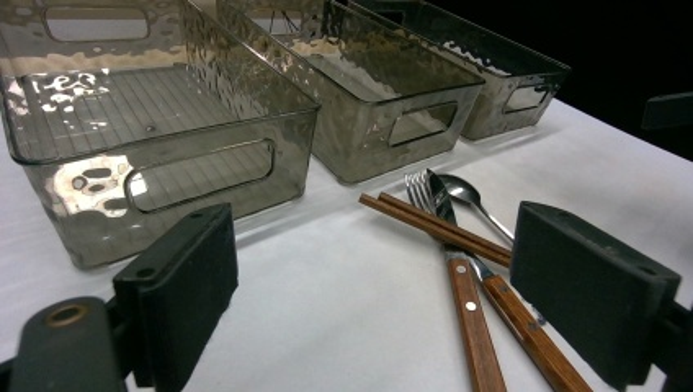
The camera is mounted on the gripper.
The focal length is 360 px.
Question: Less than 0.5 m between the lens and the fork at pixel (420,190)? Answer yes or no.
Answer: Yes

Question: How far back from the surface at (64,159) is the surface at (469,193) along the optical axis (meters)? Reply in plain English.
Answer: Along the optical axis, the surface at (469,193) is offset behind the surface at (64,159) by 0.156 m.

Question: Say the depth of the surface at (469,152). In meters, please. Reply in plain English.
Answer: Relative to the camera, the surface at (469,152) sits at a depth of 0.380 m.

